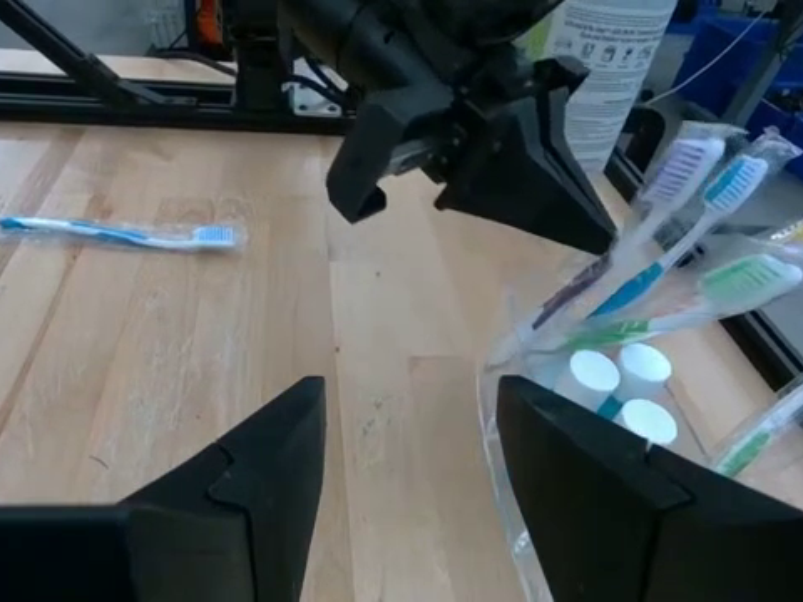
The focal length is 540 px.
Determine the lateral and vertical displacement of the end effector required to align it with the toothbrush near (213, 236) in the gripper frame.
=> 4.8 in left, 1.7 in down
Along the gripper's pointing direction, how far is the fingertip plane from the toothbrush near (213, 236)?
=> 12.4 in
